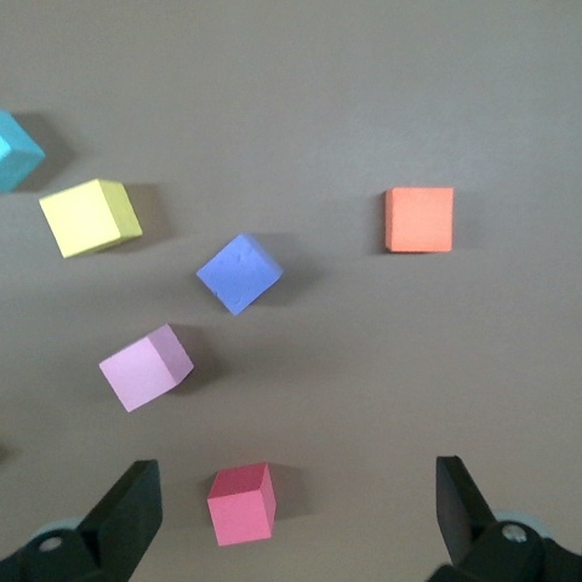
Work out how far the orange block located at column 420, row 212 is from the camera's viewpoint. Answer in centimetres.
45.7 cm
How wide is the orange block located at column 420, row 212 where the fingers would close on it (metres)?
0.065 m
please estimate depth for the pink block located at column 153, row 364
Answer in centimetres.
48.0 cm
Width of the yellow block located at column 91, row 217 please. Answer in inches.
3.1 in
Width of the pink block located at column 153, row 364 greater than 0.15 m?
nope
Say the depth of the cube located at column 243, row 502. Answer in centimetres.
50.9 cm
